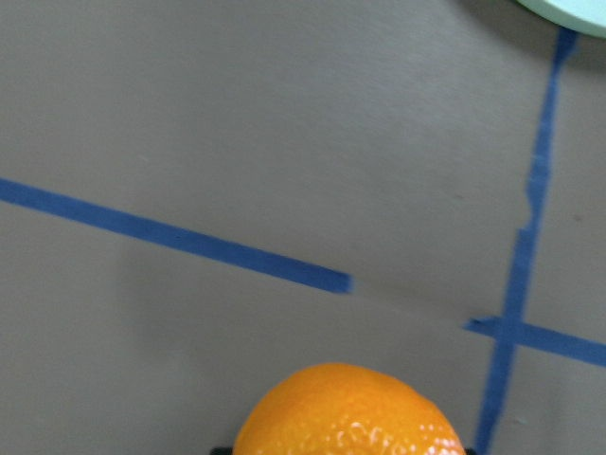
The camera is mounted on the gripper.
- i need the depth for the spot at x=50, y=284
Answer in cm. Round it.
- 19cm
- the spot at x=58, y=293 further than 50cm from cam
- Nope
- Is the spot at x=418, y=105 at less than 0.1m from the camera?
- Nope
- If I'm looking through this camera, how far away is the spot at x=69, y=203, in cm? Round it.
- 20cm
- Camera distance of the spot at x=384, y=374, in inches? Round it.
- 7in
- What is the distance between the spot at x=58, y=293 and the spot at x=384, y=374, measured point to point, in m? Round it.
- 0.15m
